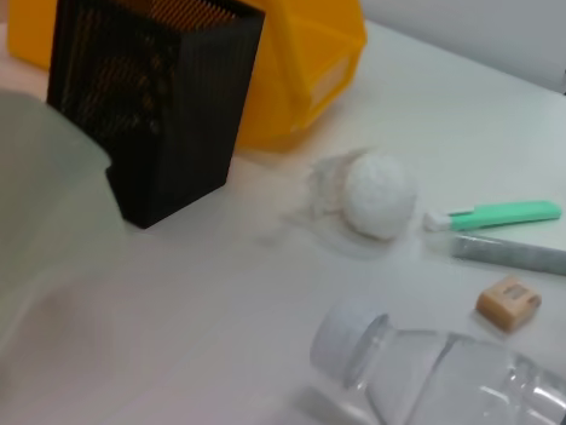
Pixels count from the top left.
Question: If the eraser were stacked directly on top of the bottle near column 420, row 377, which way would the eraser have to shift sideways in the image: left or right?
A) left B) right
Answer: A

Question: If image x increased to the left instead, would the x of the eraser minus the x of the bottle near column 420, row 377 be negative or positive?
A) positive B) negative
Answer: B

